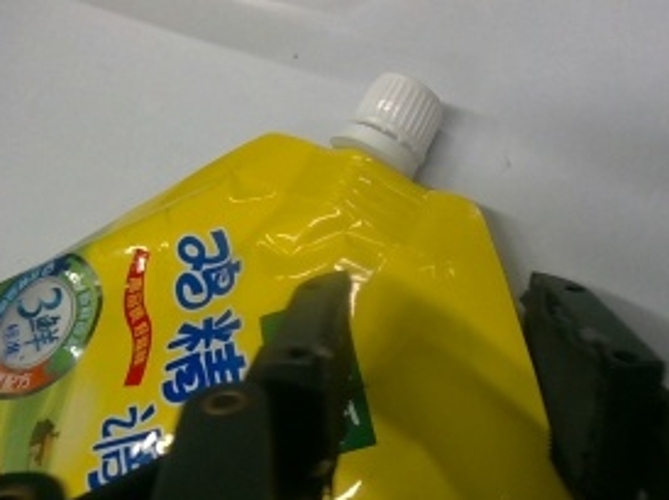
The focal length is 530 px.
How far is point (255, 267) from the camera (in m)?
0.11
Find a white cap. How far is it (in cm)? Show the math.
Position in the image: (394, 118)
Edge pixels: (360, 105), (433, 139)
Size in the image = √((433 − 360)² + (139 − 105)²) = 81 px
Physical size ≈ 2.1 cm
Distance from the camera = focal length × physical size / size in the image = 530 × 2.1 / 81 = 13.7 cm
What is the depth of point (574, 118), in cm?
12.8
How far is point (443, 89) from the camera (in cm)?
14.6
